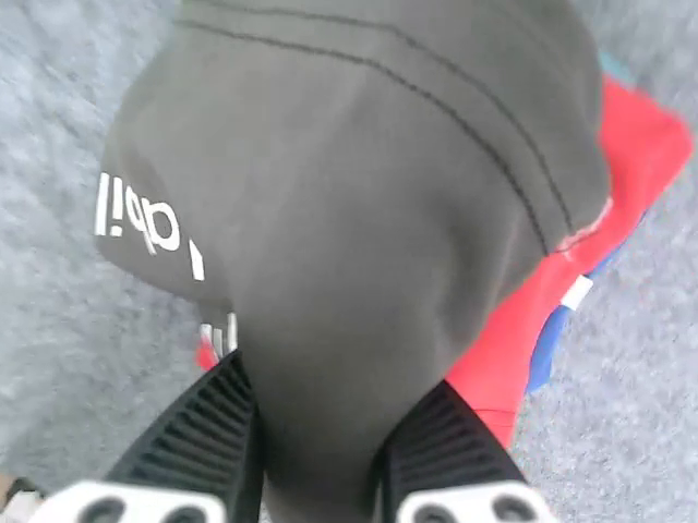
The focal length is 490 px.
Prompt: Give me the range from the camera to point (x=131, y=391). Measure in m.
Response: 0.249 metres

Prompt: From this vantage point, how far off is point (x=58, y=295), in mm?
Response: 230 millimetres

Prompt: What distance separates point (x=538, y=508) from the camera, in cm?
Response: 7.2 centimetres

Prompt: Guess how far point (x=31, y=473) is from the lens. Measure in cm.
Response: 25.0 centimetres

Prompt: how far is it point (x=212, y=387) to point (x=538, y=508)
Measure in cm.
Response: 6.6 centimetres

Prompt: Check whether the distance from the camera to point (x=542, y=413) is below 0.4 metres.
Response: yep

